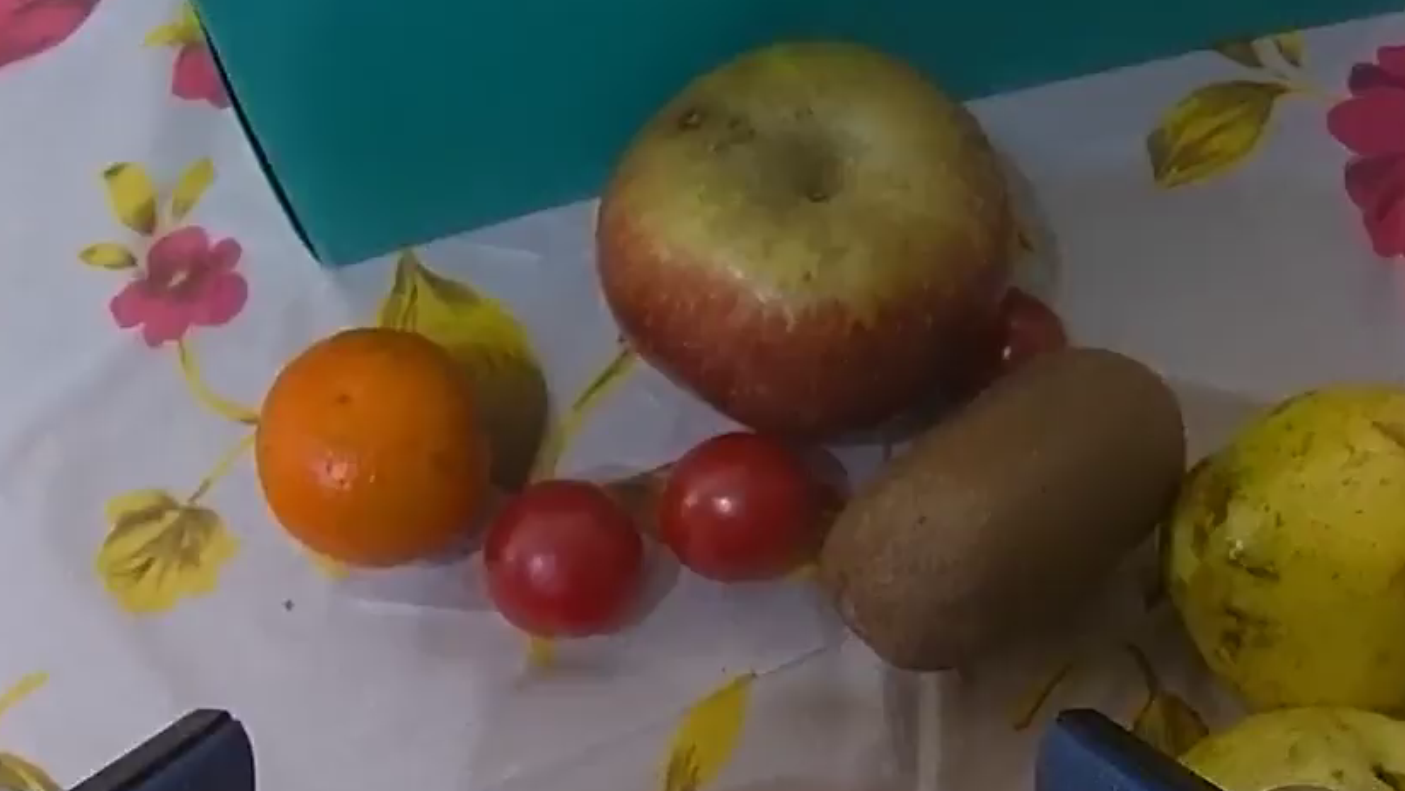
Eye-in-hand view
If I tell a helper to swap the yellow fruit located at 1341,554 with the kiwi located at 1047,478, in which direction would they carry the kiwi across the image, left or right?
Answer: right
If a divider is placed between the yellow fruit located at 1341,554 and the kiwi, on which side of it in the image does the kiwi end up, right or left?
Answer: left
